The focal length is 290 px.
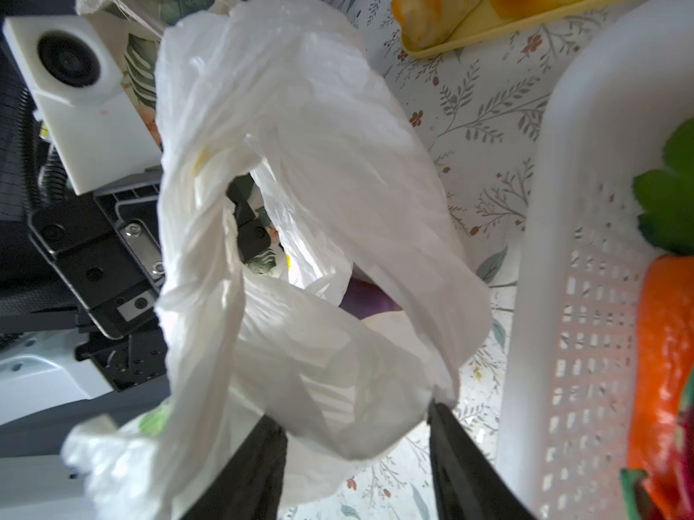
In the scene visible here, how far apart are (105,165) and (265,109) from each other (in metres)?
0.118

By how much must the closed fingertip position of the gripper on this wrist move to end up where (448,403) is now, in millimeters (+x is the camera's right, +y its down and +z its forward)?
(31, -4, 1)

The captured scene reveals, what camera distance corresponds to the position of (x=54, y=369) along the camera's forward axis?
22.7 centimetres

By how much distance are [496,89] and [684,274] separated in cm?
18.2

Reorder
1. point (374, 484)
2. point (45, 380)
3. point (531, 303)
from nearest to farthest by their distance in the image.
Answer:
point (531, 303) → point (45, 380) → point (374, 484)

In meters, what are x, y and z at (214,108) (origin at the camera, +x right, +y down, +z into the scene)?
(-0.036, -0.040, 0.082)

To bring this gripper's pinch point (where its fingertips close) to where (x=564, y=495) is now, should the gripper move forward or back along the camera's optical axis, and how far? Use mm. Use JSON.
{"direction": "forward", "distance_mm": 25}

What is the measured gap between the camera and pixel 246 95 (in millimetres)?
86

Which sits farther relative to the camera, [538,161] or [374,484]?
[374,484]

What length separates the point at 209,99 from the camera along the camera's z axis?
3.20 inches

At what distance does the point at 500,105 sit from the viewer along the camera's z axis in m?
0.231

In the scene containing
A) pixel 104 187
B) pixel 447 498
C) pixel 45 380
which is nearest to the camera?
pixel 447 498

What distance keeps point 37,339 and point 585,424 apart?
1.170 feet

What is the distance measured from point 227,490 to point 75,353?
0.249 meters

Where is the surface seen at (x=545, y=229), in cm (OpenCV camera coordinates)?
(7.7, -1.1, 11.0)

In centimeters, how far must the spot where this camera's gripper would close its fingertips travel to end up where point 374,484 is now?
23.8

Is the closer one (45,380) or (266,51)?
(266,51)

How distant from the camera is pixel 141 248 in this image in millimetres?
152

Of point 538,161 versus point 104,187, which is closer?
point 538,161

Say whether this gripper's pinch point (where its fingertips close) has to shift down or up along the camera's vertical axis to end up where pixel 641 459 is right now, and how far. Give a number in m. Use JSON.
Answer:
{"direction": "down", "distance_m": 0.041}

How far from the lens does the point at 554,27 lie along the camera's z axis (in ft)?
0.681

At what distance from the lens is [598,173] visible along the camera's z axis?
11.9 centimetres

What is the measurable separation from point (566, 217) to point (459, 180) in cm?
15.0

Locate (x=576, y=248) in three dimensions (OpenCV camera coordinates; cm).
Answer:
(9.3, -0.5, 11.4)

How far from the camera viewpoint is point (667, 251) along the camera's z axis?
138mm

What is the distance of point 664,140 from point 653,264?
5.5 cm

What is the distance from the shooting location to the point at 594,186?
4.68 inches
